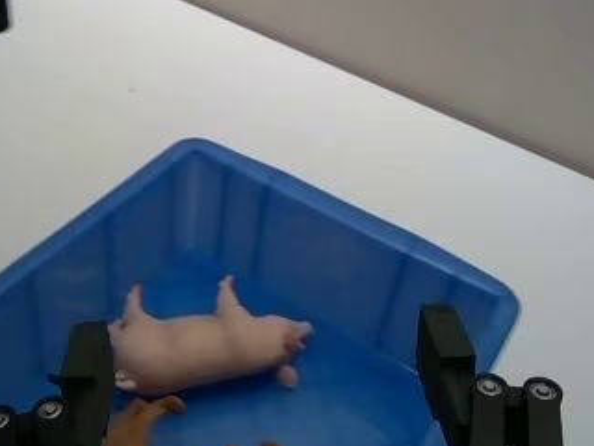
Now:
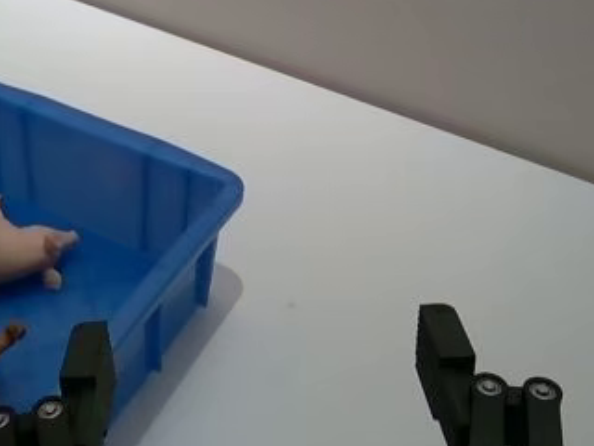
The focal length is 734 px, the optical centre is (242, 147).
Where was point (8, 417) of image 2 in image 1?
on the gripper
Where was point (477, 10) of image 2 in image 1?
out of view
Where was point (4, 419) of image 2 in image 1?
on the gripper
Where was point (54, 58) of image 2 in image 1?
[254, 104]
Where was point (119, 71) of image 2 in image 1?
[323, 124]
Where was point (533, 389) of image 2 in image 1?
on the gripper
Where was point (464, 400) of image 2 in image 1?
on the gripper
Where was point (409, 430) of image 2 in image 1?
out of view
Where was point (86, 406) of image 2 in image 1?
on the gripper
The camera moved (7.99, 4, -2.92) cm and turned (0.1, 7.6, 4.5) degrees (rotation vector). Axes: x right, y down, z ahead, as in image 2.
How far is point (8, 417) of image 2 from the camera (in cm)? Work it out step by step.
Same point in image 1: it moves with the camera, so can't triangulate
Depth by eye ≈ 14.4 cm
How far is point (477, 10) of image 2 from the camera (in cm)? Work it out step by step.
Same point in image 1: out of view, so can't triangulate
Depth by eye ≈ 49.2 cm
